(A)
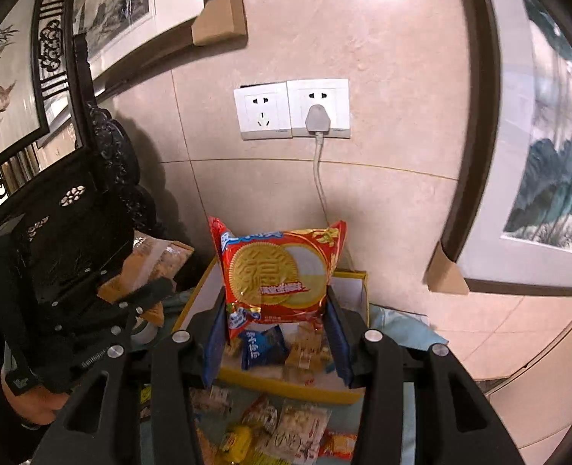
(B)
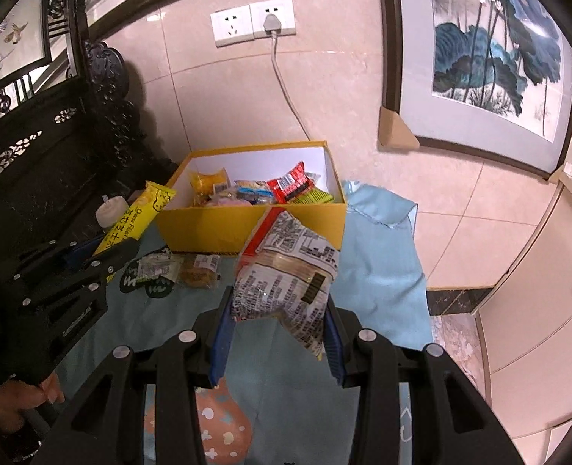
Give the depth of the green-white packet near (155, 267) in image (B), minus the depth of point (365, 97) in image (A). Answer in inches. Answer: 5
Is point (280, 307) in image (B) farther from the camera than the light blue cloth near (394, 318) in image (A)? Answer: Nope
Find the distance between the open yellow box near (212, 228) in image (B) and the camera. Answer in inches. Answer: 14
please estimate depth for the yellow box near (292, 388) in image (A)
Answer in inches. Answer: 11
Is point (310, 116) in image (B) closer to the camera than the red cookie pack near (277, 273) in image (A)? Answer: Nope
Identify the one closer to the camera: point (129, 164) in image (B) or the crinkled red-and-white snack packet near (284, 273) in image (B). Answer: crinkled red-and-white snack packet near (284, 273) in image (B)
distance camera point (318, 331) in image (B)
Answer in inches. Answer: 4
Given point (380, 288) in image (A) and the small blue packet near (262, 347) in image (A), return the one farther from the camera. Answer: point (380, 288) in image (A)
